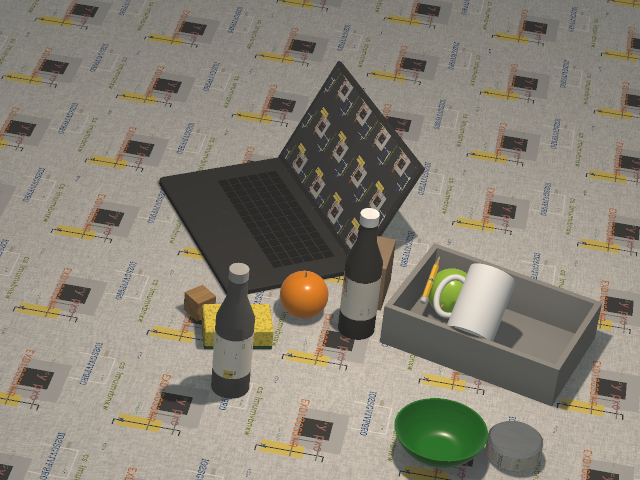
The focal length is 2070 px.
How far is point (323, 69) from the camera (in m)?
4.017
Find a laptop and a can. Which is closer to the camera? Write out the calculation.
Laptop: pixel (300, 192), depth ≈ 365.6 cm
Can: pixel (514, 446), depth ≈ 312.7 cm
Compare the depths: 312.7 < 365.6
Closer to the camera: can
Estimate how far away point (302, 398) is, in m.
3.228
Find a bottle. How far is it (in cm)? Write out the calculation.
Pixel: (361, 280)
Endpoints: (344, 271), (380, 276)
Apparent size = sqrt((380 - 344)^2 + (276 - 271)^2) = 36 px
Real size ≈ 5.9 cm
Depth = focal length * real size / apparent size = 2070 * 5.9 / 36 = 339.2 cm
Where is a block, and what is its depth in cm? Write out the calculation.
Pixel: (197, 301)
Endpoints: (187, 312), (208, 289)
Apparent size = sqrt((208 - 187)^2 + (312 - 289)^2) = 31 px
Real size ≈ 5.1 cm
Depth = focal length * real size / apparent size = 2070 * 5.1 / 31 = 340.5 cm
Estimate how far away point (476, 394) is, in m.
3.272
